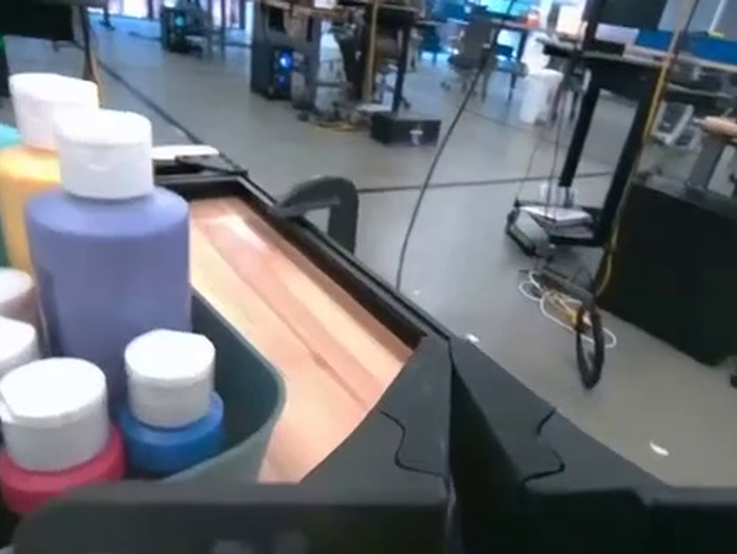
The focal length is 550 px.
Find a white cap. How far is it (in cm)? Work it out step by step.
Pixel: (101, 135)
Opposite edges: (102, 110), (107, 199)
Apparent span = sqrt((107 - 102)^2 + (199 - 110)^2) = 89 px
True span: about 2.8 cm
Distance = focal length * true span / apparent span = 550 * 2.8 / 89 = 17.3 cm
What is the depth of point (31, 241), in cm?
17.2
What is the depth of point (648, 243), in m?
2.16
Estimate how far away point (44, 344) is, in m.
0.19
